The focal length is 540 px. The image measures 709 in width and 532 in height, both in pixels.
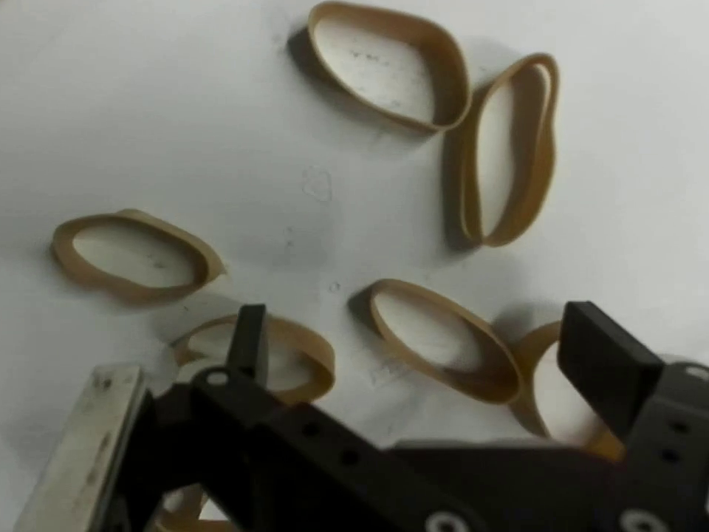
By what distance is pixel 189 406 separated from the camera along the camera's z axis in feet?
0.365

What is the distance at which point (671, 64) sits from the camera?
161mm

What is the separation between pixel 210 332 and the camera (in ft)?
0.588

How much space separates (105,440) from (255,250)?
3.56 inches

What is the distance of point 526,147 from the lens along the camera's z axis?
166 mm

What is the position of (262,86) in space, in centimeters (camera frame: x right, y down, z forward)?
(-2.8, -5.5, 16.4)

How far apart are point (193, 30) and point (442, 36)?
7.4cm

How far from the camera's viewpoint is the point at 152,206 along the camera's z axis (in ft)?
0.563

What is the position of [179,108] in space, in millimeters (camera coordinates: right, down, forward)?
(-54, -49, 165)

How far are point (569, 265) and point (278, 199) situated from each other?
0.093 meters

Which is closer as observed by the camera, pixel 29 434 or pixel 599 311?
pixel 599 311

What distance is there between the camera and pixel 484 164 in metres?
0.168

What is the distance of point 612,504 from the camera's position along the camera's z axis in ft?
0.242

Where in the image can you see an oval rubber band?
(485, 376)

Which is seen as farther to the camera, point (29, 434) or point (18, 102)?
point (29, 434)

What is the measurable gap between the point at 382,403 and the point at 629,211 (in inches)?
3.85

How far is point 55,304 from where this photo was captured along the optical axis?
7.07 inches

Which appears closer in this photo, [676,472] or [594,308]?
[676,472]
